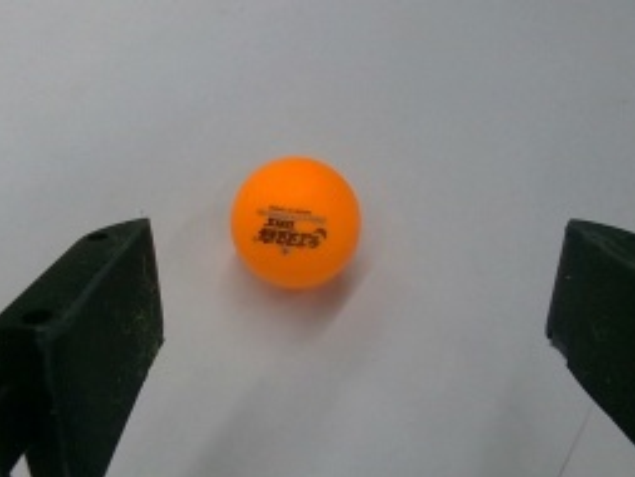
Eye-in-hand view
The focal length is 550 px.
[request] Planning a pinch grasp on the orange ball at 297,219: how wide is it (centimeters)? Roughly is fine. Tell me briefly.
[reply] Close to 4 centimetres.
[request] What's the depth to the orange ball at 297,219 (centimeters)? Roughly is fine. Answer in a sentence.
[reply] It's about 15 centimetres away.
